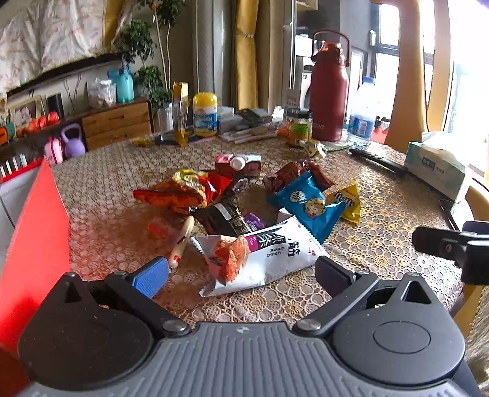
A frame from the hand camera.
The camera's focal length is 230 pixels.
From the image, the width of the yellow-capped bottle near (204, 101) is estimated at 58 millimeters.
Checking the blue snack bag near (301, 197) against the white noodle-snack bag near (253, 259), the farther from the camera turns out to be the blue snack bag.
